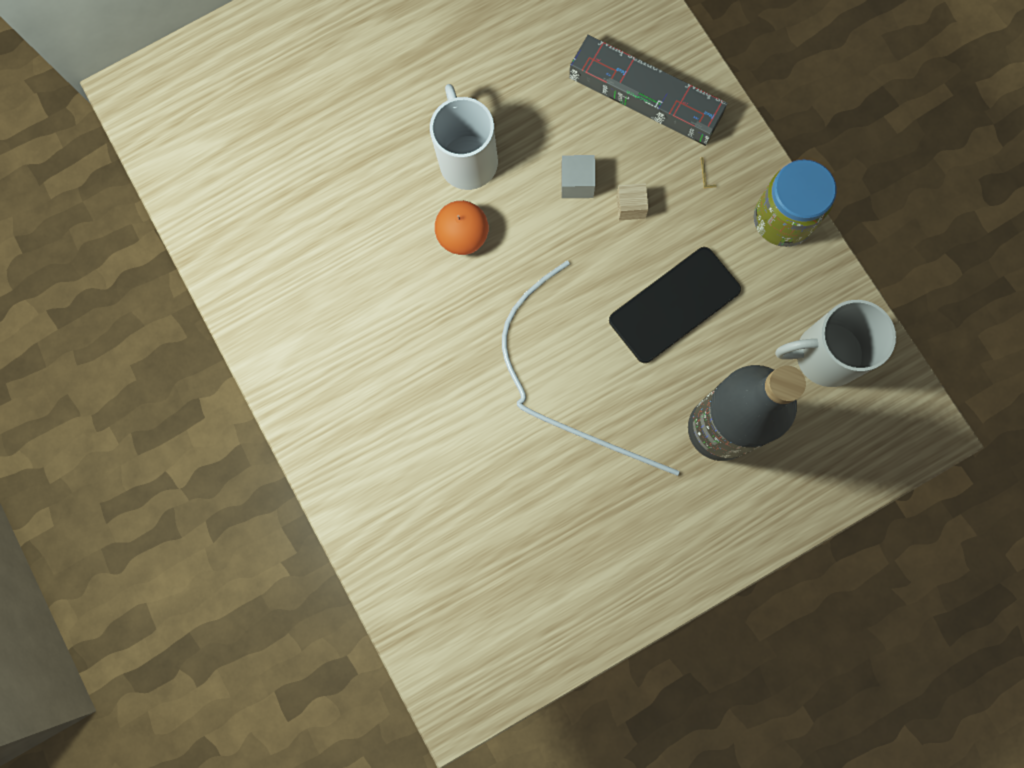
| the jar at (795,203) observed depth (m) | 1.014 |
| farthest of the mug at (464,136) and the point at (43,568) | point at (43,568) |
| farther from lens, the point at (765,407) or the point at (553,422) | point at (553,422) |
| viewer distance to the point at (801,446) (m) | 1.067 |
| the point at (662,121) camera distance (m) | 1.131 |
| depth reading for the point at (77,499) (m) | 1.838 |
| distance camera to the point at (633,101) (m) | 1.123 |
